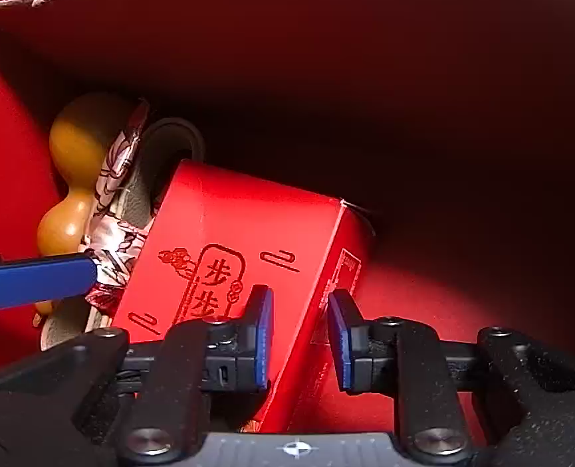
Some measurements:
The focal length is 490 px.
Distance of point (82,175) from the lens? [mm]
237 millimetres
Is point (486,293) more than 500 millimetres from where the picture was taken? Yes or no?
no
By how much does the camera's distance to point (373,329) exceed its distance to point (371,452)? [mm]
48 millimetres
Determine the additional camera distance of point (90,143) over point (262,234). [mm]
44 millimetres
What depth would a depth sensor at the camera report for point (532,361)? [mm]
80 millimetres
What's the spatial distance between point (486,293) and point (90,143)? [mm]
195 millimetres
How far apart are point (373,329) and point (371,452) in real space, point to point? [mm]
49 millimetres
